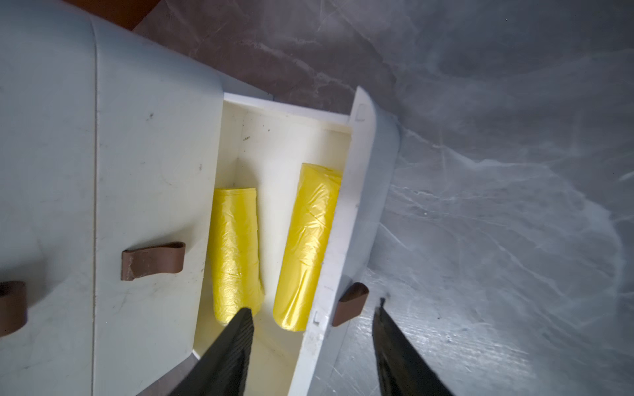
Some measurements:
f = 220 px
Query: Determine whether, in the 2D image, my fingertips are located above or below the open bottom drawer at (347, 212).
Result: Below
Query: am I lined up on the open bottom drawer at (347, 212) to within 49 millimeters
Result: Yes
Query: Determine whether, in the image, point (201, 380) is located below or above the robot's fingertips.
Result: Below
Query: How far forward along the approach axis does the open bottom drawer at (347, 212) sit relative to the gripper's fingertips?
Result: Around 4.3 centimeters
